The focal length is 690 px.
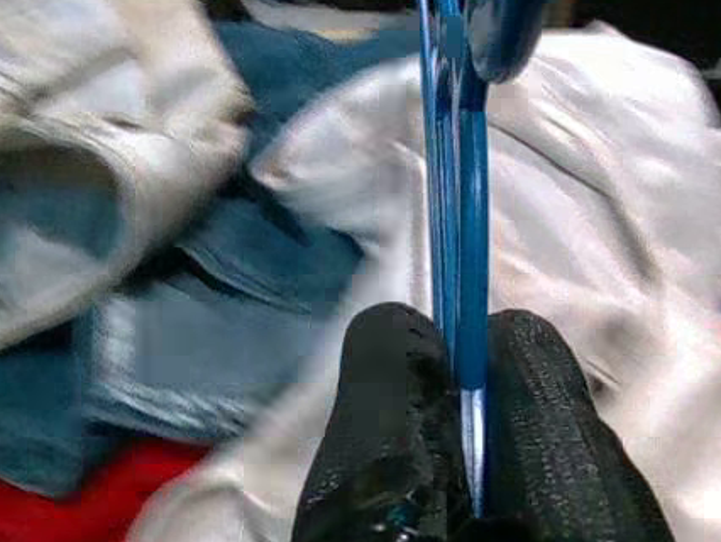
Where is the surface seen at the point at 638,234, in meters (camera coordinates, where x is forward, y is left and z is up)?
(0.266, -0.111, 0.014)

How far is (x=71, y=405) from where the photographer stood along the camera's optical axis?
22.1 centimetres

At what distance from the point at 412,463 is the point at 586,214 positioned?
22.5 cm

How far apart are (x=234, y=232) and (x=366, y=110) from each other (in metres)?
0.07

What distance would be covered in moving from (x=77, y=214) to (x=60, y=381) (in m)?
0.07

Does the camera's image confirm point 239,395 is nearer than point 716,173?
Yes

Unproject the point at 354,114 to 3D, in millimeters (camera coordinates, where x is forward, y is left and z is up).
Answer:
(265, 2, 60)

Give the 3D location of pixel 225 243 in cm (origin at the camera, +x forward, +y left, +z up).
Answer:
(25.5, 4.9, 1.0)

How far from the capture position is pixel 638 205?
27.2 centimetres

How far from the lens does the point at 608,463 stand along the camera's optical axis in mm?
62

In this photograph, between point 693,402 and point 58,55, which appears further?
point 58,55

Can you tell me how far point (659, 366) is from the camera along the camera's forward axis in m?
0.23

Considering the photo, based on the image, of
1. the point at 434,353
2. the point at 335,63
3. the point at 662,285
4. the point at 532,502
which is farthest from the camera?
the point at 335,63

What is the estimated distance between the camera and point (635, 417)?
216mm

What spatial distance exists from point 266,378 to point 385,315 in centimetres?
13.5

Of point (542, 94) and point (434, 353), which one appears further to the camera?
point (542, 94)

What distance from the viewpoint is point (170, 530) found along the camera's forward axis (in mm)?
187

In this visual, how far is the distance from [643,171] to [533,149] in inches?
1.90

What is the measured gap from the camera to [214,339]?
8.90 inches

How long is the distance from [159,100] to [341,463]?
27.1 cm

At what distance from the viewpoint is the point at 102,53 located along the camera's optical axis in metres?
0.30

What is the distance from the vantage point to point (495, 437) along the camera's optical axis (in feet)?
0.23

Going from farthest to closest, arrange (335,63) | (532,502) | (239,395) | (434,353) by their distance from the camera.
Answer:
(335,63), (239,395), (434,353), (532,502)
